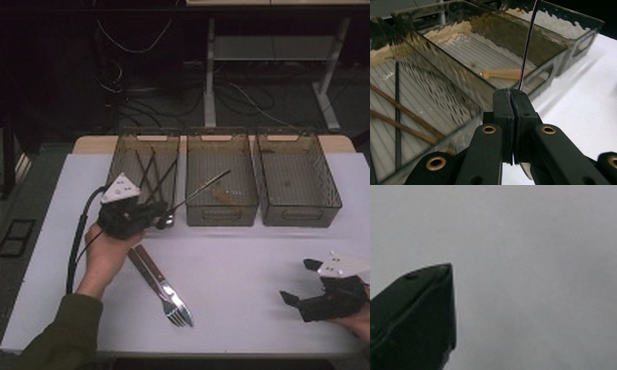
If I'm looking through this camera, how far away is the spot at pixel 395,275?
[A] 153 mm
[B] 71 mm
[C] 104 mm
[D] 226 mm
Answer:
A
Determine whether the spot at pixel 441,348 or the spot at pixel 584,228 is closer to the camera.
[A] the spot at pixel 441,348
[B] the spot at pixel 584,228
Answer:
A
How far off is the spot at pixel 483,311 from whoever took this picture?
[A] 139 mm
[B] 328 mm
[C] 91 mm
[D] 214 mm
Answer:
A
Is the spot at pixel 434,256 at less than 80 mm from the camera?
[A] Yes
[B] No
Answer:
B
